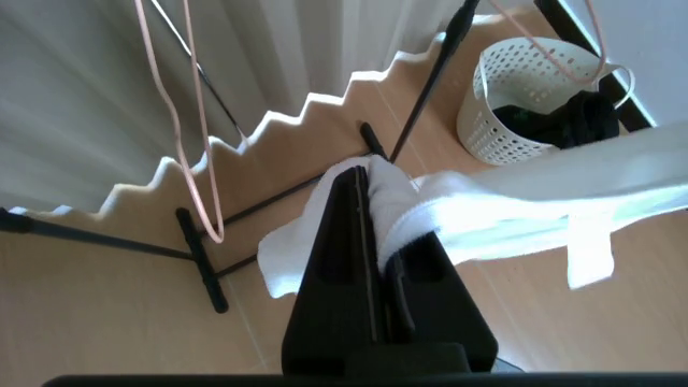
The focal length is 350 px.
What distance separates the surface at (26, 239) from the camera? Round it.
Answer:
From the lens, the surface at (26, 239) is about 1.2 m away.
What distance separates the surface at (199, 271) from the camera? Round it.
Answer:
From the lens, the surface at (199, 271) is about 1.2 m away.
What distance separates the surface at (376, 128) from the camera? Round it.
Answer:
From the lens, the surface at (376, 128) is about 1.4 m away.
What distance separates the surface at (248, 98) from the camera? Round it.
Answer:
From the lens, the surface at (248, 98) is about 1.2 m away.
